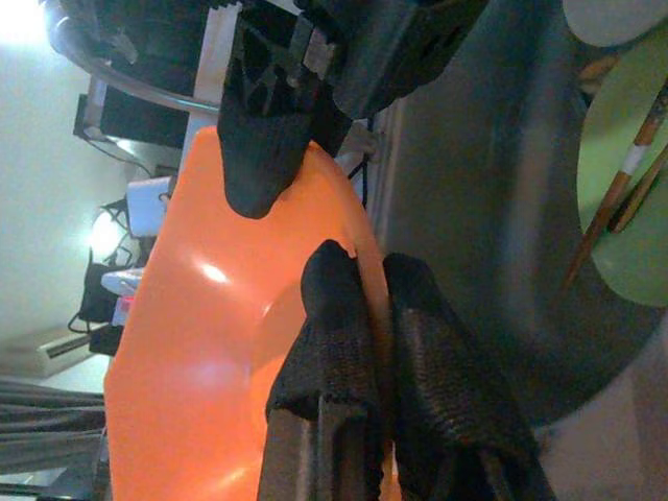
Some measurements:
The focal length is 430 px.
**Question:** I need to know: is the green plate near [609, 141] over 17 in from the camera? (yes/no)
**Answer:** No

**Question:** How far does the camera sit from pixel [150, 447]? Round it.
**Answer:** Approx. 8 in

**Question:** Which sits closer to the camera, pixel [236, 149] or pixel [545, 173], in this frame?
**Answer:** Pixel [236, 149]

**Question:** Do you think pixel [228, 395] or pixel [468, 395] is closer to the camera?
**Answer:** Pixel [468, 395]

**Question:** Depth estimate for pixel [205, 308], please. Round it.
**Answer:** Approx. 9 in

**Question:** Along the viewing direction, how far away is pixel [212, 282]? Round it.
**Answer:** Approx. 9 in

**Question:** Estimate, in the real 3D scene, the distance from pixel [228, 395] to the green plate near [609, 141]. Round it.
**Answer:** Approx. 14 in

**Question:** Report the point-to-point distance between pixel [212, 282] and pixel [236, 149]. Round it.
**Answer:** Approx. 4 in

